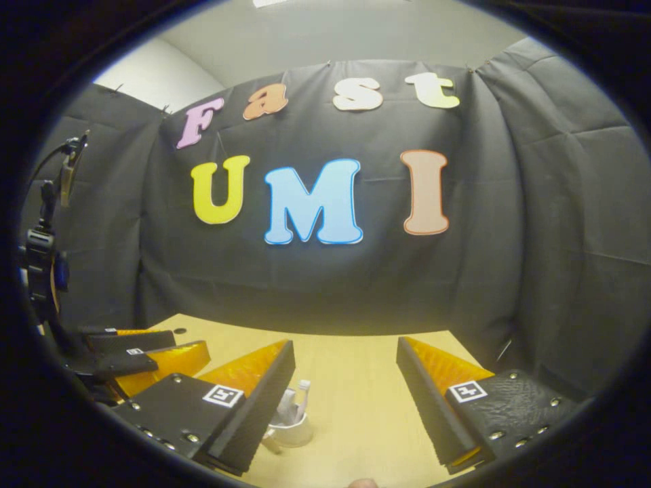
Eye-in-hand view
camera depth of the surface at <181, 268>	86.9 centimeters
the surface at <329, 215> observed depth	70.4 centimeters
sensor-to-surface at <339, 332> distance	72.2 centimeters
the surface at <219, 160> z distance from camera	82.2 centimeters
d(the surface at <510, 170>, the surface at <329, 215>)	69.4 centimeters
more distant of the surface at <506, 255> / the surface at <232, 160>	the surface at <232, 160>
